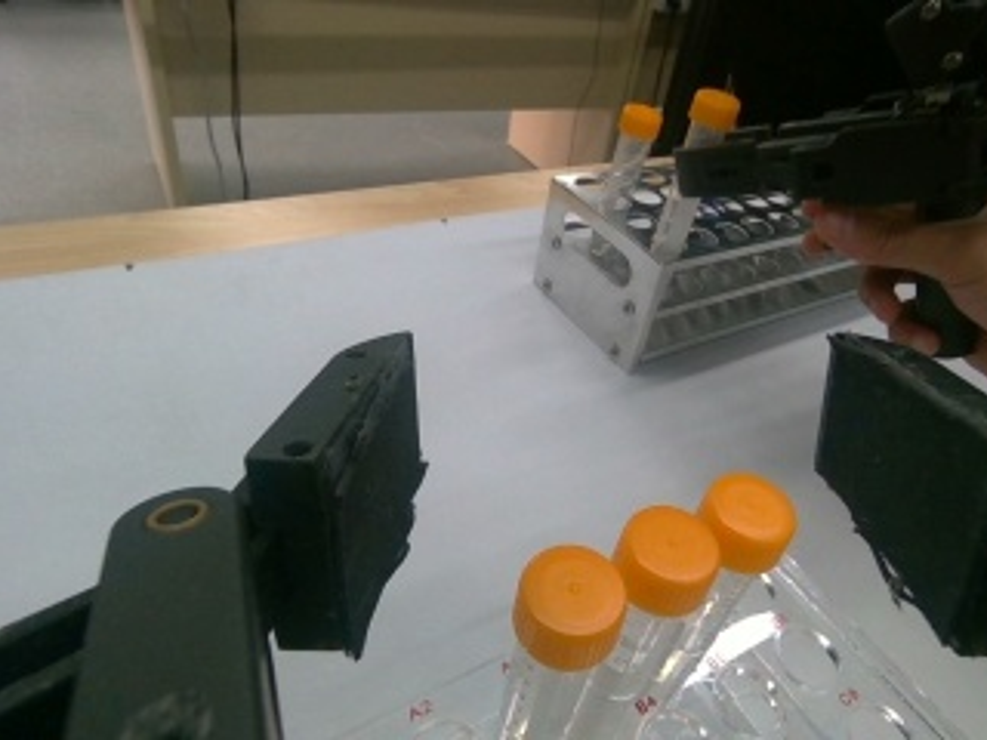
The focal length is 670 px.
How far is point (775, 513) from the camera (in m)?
0.148
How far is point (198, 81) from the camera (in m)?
1.346
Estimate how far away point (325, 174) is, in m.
2.044
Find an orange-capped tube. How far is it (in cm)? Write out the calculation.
Location: (569, 608)
Opposite edges: (515, 639), (607, 650)
Apparent size = √((607 − 515)² + (650 − 639)²) = 93 px
Real size ≈ 1.7 cm
Depth = focal length × real size ÷ apparent size = 670 × 1.7 ÷ 93 = 12.2 cm
